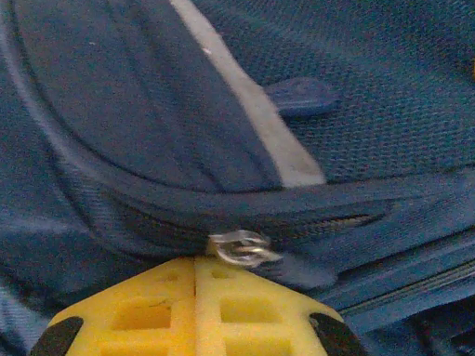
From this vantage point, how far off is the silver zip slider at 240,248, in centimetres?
8.2 cm.

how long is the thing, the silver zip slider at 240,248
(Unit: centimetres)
1.4 cm.

